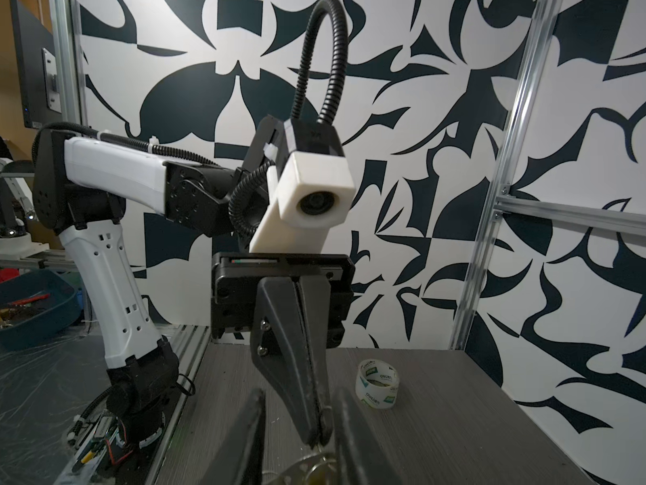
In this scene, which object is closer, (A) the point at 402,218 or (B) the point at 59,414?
(B) the point at 59,414

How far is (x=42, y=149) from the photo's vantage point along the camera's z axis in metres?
0.301

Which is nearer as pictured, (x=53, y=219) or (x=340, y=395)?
(x=340, y=395)

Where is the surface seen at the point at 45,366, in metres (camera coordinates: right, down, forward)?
(-0.573, 0.239, 0.511)

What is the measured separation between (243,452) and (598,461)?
0.744 m

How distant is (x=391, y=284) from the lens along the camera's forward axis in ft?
2.618

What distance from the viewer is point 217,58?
0.586m

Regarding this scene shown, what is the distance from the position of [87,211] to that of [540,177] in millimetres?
879

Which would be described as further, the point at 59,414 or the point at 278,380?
the point at 59,414

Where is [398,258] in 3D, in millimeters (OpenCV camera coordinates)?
(206, 44, 781)

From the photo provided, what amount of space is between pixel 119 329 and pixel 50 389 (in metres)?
0.290

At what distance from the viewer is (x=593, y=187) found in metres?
0.564

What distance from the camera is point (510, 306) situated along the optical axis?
71.6 cm

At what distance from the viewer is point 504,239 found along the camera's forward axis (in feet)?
2.456

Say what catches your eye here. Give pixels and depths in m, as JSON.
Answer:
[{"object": "tape roll", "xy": [376, 388], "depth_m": 0.551}]

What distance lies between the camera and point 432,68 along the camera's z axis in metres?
0.672

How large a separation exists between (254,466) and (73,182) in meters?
0.402

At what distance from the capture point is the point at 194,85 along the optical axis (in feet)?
1.938
